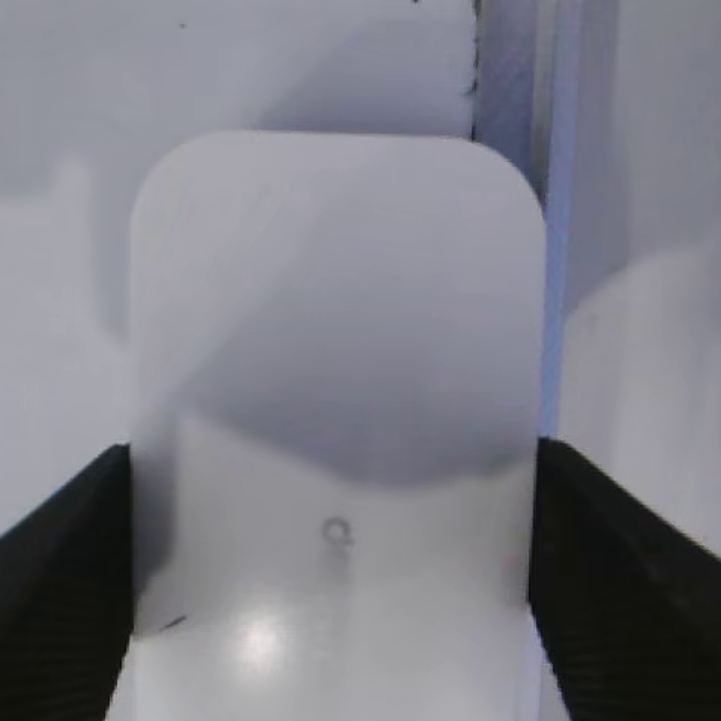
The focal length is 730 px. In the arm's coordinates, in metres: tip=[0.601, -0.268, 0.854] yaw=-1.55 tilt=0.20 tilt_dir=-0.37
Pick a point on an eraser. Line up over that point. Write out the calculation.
Eraser: pixel (338, 377)
Spot straight below the gripper: (334, 487)
Gap right in the image ≈ 0.000 m
Gap up in the image ≈ 0.021 m
Image right, in the arm's axes = (cos(yaw), sin(yaw)) = (cos(-1.55), sin(-1.55)) = (0.021, -1.000)
Image up, in the arm's axes = (-sin(yaw), cos(yaw)) = (1.000, 0.021)
Move = gap right × image right + gap up × image up = 0.000 × (0.021, -1.000) + 0.021 × (1.000, 0.021) = (0.021, 0.000) m
New position = tip + move = (0.601, -0.268) + (0.021, 0.000) = (0.622, -0.268) m
Distance to move = √(0.021² + 0.000²) = 0.021 m
Lined up before moving (within 0.02 m)? 0.021 ≥ 0.02, so no
